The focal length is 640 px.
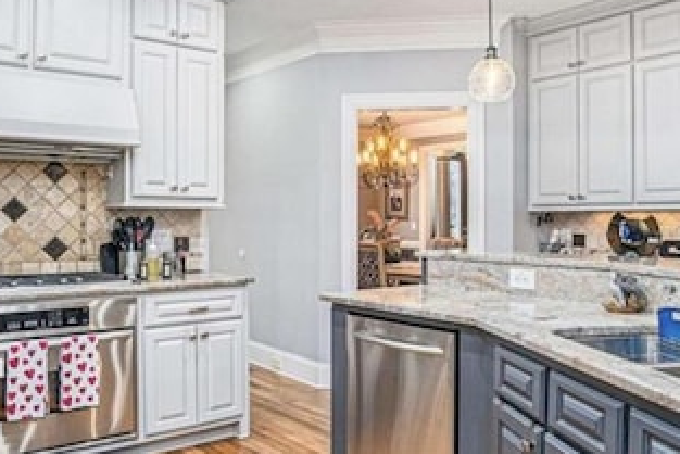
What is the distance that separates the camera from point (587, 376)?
1662 mm

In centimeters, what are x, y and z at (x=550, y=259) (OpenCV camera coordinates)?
(97, 15, 290)

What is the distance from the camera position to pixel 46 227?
368 centimetres

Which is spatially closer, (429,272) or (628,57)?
(429,272)

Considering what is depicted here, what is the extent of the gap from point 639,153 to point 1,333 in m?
3.90

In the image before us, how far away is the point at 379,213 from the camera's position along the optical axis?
9.12 metres

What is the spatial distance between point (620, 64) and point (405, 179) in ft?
16.0

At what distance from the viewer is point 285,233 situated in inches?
210

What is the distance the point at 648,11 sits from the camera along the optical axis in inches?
164

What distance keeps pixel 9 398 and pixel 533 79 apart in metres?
3.96

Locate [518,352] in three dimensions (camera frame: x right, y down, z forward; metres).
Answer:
(0.57, 0.40, 2.02)

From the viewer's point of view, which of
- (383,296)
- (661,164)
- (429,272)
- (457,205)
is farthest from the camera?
(457,205)

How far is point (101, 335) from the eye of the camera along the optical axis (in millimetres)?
3193

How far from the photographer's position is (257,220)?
5.70m

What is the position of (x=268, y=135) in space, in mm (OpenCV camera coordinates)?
(-621, -794, 5548)

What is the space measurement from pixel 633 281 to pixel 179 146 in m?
2.58

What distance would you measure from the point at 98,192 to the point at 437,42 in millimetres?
2622

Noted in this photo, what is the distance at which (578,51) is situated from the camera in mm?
4512

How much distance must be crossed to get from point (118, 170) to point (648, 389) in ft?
10.4

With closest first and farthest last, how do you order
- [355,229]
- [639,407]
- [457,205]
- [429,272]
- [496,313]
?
[639,407], [496,313], [429,272], [355,229], [457,205]

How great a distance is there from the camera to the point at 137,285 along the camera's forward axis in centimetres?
337

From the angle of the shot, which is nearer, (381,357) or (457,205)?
(381,357)

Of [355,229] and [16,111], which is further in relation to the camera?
[355,229]
